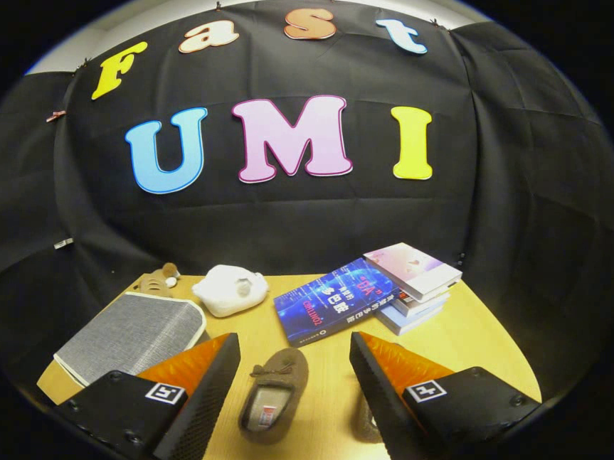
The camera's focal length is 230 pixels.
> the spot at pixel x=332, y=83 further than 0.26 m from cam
Yes
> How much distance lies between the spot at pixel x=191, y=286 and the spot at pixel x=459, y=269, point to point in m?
Approximately 1.109 m
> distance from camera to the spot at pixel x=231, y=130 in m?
Approximately 0.655 m
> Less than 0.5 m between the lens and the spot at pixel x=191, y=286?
No
